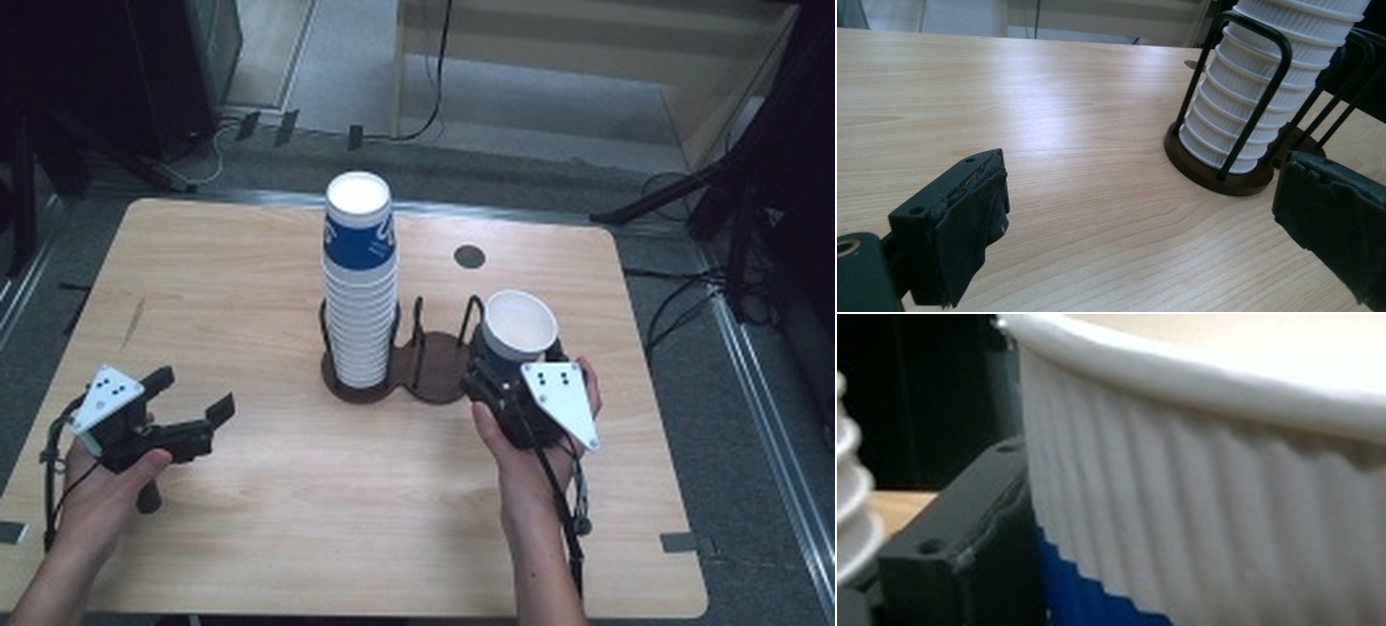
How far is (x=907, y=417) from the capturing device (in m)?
1.50

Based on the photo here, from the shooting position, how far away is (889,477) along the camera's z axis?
1.52 m

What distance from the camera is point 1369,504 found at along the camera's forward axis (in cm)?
4.8

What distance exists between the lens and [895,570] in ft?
0.24

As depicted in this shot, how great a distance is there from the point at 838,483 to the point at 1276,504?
0.539ft

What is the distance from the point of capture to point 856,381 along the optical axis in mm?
1405

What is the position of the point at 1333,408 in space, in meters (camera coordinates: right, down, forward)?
(0.016, -0.004, 0.045)

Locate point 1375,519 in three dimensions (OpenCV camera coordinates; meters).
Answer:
(0.021, 0.004, 0.049)

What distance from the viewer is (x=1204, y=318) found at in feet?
0.40

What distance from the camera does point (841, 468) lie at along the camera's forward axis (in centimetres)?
19.3

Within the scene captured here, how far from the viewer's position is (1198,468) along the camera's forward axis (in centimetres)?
5.2

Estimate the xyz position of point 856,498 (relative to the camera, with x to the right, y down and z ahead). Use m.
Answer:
(-0.068, 0.007, 0.198)

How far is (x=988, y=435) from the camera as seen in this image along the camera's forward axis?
1.63 metres
